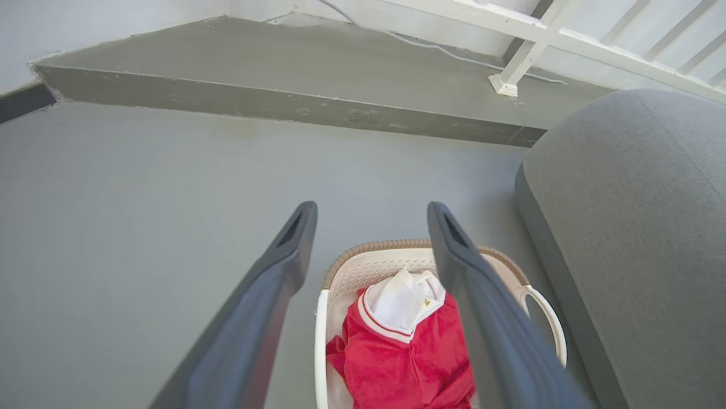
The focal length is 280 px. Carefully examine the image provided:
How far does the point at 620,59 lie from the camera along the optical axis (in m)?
0.68

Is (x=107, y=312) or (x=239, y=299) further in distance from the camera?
(x=107, y=312)

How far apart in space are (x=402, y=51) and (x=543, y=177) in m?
0.47

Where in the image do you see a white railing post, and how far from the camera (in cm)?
(505, 85), 73.2 cm

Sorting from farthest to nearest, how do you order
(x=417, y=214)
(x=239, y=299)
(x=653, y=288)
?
1. (x=417, y=214)
2. (x=653, y=288)
3. (x=239, y=299)

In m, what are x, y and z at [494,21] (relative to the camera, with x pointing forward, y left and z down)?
(0.581, -0.283, -0.374)

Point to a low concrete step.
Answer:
(283, 108)

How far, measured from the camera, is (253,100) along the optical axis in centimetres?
52.8

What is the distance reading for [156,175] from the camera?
1.460 feet

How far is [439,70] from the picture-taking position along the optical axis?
0.72 m

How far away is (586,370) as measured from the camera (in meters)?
0.43

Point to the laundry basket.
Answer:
(386, 245)

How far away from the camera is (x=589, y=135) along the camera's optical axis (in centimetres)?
42.5

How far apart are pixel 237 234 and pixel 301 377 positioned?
0.22 m

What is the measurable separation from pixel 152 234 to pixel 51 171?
0.644 ft

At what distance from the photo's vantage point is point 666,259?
32.1 cm

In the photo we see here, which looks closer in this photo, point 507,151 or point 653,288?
point 653,288

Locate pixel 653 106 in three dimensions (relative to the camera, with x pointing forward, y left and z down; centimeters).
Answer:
(37.6, -41.7, -12.9)

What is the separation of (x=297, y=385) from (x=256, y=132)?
0.43 metres

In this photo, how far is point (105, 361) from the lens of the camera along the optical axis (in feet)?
1.02
